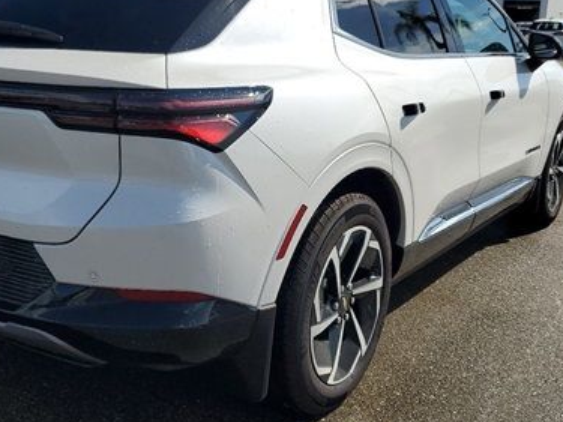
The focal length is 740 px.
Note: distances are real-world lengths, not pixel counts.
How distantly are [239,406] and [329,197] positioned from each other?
90 centimetres

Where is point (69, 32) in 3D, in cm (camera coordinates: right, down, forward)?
(-68, -58, 234)

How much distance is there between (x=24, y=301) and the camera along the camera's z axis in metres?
2.22

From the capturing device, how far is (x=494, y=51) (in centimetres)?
416

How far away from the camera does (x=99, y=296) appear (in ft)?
7.04

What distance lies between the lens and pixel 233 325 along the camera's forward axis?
225 centimetres

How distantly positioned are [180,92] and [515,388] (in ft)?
6.50

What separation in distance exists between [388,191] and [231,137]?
1049 mm

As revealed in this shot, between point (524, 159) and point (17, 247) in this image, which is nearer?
point (17, 247)

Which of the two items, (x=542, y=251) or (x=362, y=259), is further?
(x=542, y=251)

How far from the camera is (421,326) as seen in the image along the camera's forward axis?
3711 millimetres

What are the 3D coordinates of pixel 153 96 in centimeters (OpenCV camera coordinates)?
(-36, -32, 204)

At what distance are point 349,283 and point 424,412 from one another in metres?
0.60

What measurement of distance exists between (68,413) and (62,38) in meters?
1.39

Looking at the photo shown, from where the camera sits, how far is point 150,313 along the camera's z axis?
214 cm

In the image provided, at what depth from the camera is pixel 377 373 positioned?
3242mm

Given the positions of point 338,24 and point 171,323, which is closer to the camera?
point 171,323

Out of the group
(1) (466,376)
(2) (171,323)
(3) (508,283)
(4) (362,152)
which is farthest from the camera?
(3) (508,283)

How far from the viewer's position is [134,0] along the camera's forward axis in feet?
7.76

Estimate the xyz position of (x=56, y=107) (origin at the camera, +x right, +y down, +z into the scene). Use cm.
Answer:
(-65, -30, 209)

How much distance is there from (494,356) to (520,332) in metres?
0.33

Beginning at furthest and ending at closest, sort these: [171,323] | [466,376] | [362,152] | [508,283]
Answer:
[508,283]
[466,376]
[362,152]
[171,323]

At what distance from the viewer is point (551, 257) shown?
4.88m
